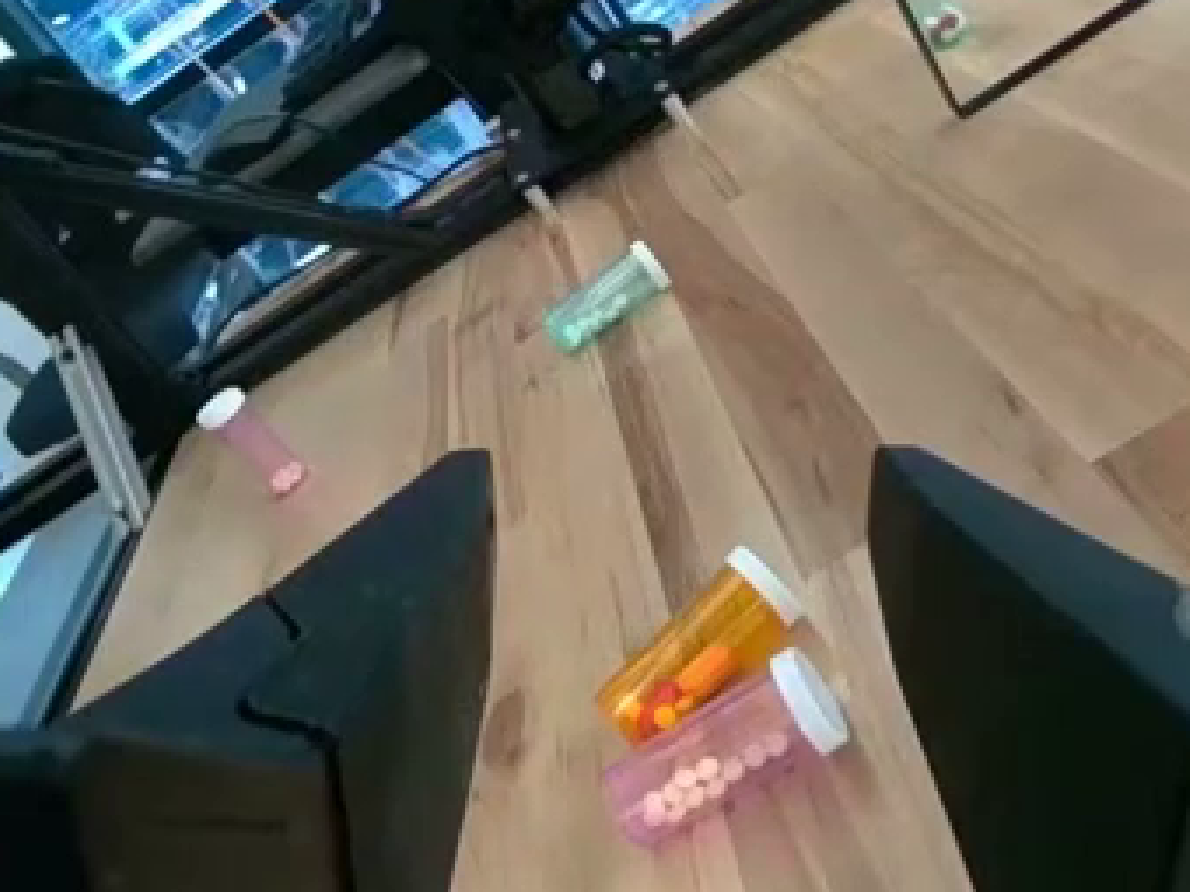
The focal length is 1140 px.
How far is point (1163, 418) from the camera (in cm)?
31.3
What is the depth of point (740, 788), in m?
0.298
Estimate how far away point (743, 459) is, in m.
0.406
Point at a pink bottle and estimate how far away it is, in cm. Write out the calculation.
Position in the image: (768, 729)
Edges: (620, 826), (827, 688)
Span in the image = √((827 - 620)² + (826 - 688)²) = 249 px
True span ≈ 6.9 cm
Distance from the camera = focal length · true span / span in the image = 1140 · 6.9 / 249 = 31.6 cm
